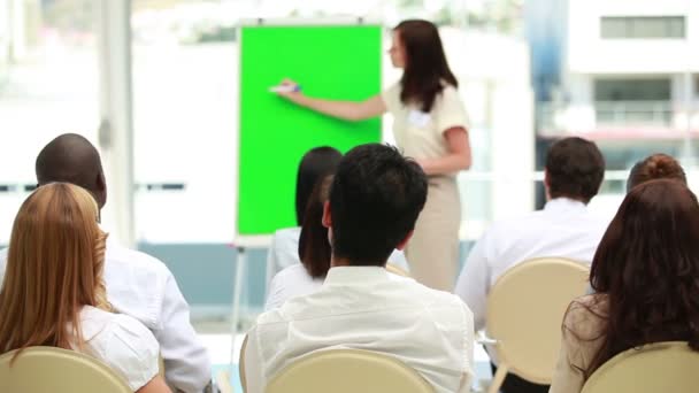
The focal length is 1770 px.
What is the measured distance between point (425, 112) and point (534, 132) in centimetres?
267

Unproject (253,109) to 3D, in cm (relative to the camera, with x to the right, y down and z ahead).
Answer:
(-45, -41, 838)

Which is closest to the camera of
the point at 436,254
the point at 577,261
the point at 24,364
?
the point at 24,364

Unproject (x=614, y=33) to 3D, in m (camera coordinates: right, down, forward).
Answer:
(1.50, -0.92, 10.01)

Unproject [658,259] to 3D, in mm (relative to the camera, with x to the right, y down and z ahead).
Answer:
(580, 118, 3326)

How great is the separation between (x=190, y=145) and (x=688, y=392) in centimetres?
706

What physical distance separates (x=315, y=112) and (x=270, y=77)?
0.29 metres

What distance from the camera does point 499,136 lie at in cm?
1010

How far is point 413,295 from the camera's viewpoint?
3252mm

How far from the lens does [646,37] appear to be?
395 inches

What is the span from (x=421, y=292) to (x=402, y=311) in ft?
0.24

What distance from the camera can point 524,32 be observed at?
10.0 metres

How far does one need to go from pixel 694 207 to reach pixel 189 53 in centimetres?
692

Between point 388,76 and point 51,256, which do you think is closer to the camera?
point 51,256

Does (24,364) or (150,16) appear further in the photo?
(150,16)

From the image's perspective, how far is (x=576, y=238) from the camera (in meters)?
5.64

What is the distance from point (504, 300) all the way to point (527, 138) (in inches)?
189

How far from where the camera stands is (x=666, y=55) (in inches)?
393

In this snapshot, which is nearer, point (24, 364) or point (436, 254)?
point (24, 364)

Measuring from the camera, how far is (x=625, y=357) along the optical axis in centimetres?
320

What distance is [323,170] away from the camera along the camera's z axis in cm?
546

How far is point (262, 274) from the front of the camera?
10469 millimetres

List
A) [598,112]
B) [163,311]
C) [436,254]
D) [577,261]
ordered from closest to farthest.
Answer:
[163,311]
[577,261]
[436,254]
[598,112]
